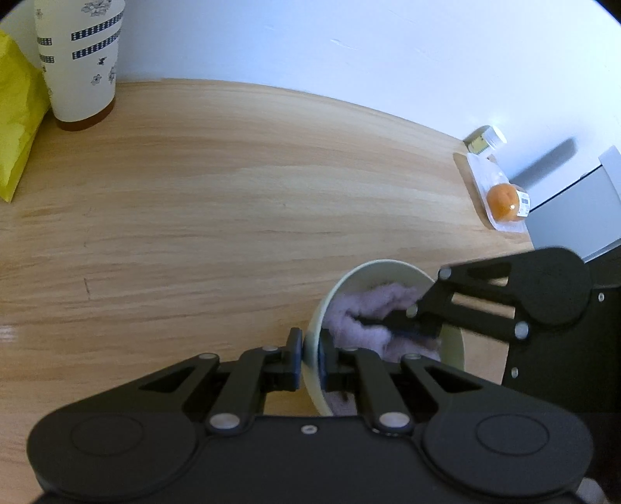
Pick the nearer of pixel (x=282, y=306) and pixel (x=295, y=39). -> Pixel (x=282, y=306)
In this photo, does pixel (x=449, y=114) lie less than 10 inches from the point the shot was taken from? Answer yes or no. -> No
Measured from the camera, is pixel (x=244, y=240) farther than pixel (x=466, y=145)? Answer yes or no. -> No
Where along the depth axis is pixel (x=266, y=117), counting from the camera? -> 13.0 inches
distance from camera to pixel (x=163, y=190)? -> 9.5 inches
distance pixel (x=282, y=306) and pixel (x=295, y=39) -> 13.3 inches
